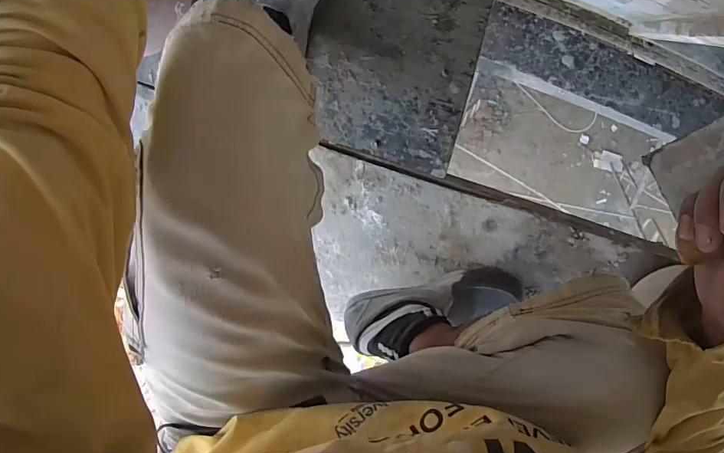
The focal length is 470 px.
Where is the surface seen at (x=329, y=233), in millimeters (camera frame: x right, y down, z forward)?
(-51, 12, 752)

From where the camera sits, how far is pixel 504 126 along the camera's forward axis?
203.53 inches

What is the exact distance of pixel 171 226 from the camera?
0.246 metres

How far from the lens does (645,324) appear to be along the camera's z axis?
28.3 centimetres

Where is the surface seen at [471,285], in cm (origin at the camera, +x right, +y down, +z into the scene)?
(16.0, 9.0, 68.2)

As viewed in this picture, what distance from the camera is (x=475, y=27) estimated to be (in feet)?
1.871

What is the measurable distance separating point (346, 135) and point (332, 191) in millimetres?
91

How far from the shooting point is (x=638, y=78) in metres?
1.927

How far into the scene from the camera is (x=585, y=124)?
4.737 meters

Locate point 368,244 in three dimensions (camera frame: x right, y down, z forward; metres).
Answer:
(0.011, 0.029, 0.737)

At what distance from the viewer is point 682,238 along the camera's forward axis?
0.240 meters

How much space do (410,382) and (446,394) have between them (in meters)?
0.056

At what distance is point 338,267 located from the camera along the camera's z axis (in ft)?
2.527

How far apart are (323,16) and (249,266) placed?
0.488m

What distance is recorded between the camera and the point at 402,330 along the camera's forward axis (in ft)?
1.928

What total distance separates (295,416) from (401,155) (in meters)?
0.421
